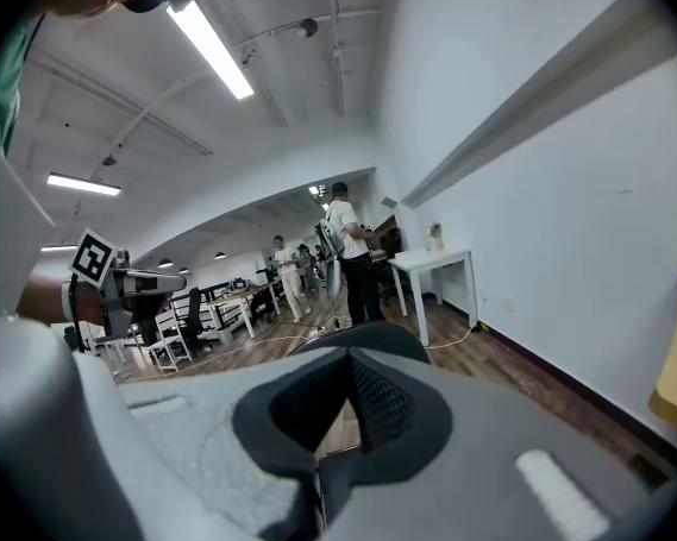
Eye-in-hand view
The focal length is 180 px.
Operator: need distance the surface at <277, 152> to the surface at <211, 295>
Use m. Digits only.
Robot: 2.99
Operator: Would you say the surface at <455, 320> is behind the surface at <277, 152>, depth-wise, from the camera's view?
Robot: Nope.
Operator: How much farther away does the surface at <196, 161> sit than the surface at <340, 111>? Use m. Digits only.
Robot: 0.43
